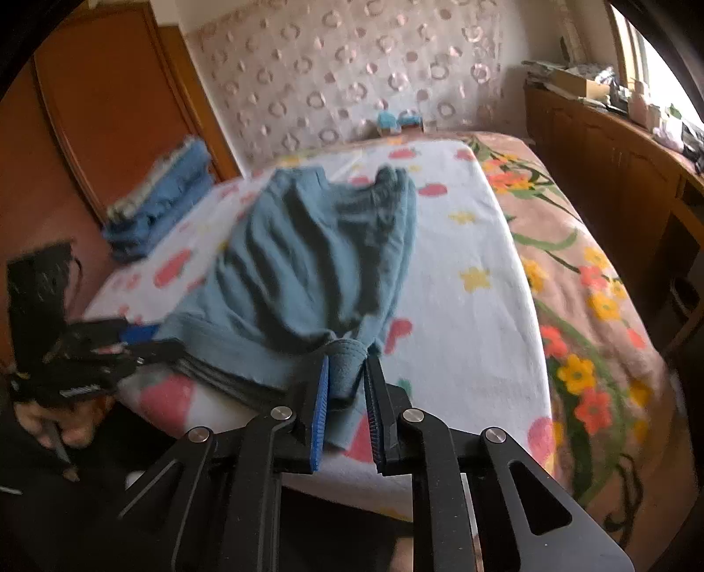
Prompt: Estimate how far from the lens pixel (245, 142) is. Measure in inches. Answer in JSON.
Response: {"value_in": 78.8}

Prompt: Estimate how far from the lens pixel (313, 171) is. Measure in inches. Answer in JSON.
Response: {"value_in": 13.1}

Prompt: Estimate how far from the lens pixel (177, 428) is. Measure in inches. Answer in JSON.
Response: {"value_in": 6.2}

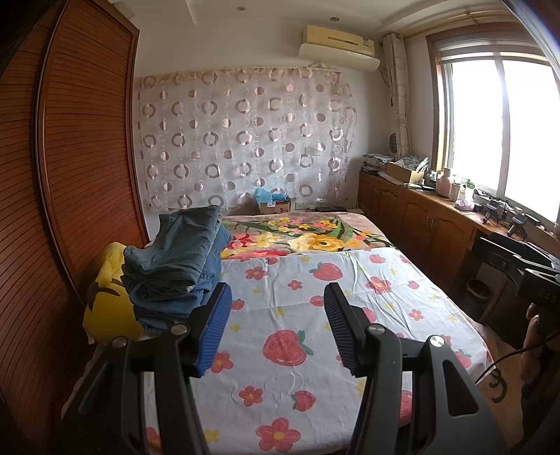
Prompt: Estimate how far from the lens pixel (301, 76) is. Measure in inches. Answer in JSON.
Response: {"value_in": 67.3}

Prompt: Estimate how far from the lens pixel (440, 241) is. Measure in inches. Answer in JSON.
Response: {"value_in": 48.8}

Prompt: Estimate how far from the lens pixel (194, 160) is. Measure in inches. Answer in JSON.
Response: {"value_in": 74.8}

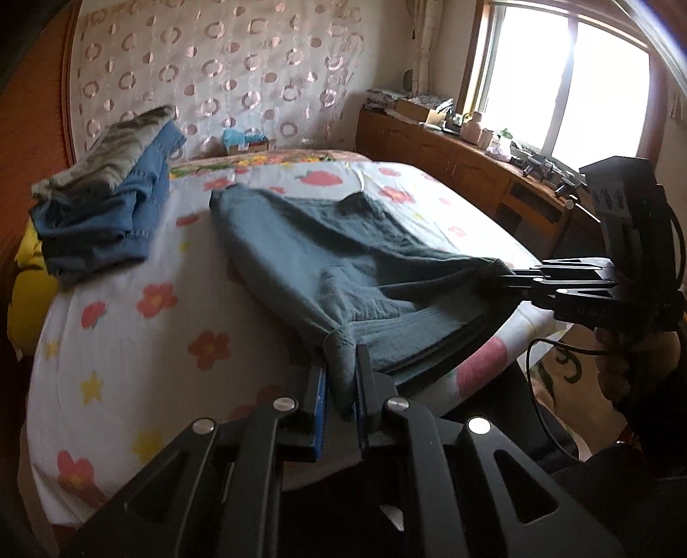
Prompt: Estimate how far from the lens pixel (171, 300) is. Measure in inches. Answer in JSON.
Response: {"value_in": 7.8}

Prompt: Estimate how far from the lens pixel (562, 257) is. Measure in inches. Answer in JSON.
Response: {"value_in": 25.6}

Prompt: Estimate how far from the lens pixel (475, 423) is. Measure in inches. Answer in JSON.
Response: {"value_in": 2.5}

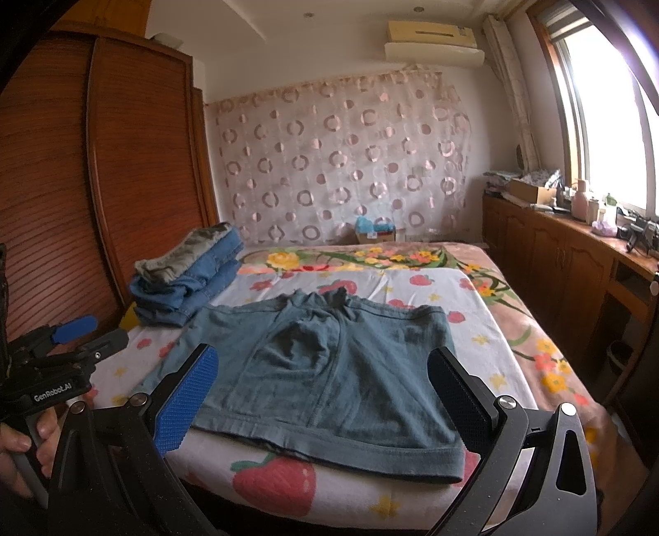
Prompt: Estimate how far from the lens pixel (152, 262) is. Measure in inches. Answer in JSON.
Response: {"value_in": 18.7}

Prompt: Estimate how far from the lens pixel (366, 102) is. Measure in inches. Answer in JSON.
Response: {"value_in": 67.9}

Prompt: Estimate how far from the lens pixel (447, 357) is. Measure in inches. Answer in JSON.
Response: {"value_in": 3.5}

